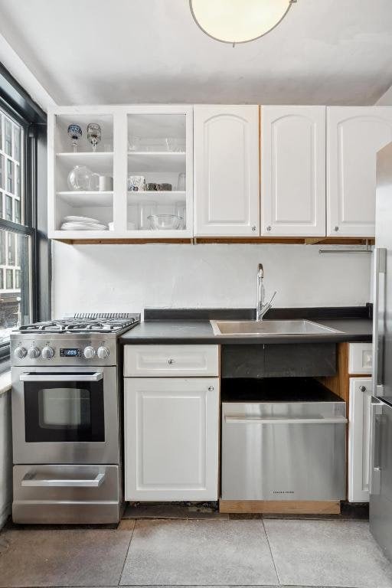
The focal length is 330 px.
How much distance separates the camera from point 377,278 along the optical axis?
4.73 ft

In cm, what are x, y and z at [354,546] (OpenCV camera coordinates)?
(72, 114, 151)

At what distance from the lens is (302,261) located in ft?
7.64

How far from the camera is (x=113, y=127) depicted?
2.00m

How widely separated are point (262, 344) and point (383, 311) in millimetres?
579

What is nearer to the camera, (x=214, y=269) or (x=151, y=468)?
(x=151, y=468)

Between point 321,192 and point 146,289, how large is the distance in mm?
1278

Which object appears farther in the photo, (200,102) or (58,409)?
(200,102)

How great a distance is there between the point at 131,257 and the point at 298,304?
3.98 feet

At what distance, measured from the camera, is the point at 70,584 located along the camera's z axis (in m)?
1.32

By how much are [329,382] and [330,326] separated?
0.32 metres

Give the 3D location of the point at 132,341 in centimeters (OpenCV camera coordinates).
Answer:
(-31, 23, 165)

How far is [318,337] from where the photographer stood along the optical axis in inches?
65.5

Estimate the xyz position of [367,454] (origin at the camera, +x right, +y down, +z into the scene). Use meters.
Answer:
(0.87, 0.81, 1.69)

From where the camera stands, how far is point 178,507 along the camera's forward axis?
1.74 meters

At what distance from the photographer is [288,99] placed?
2178 mm

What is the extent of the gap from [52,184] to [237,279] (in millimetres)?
1320

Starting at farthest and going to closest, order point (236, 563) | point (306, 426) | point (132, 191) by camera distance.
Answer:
point (132, 191) > point (306, 426) > point (236, 563)

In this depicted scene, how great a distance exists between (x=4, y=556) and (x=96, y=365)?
34.9 inches

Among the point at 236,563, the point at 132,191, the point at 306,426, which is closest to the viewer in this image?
the point at 236,563

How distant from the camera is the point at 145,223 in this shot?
2215mm

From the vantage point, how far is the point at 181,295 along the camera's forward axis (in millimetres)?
2324

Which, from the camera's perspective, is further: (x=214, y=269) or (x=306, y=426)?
(x=214, y=269)
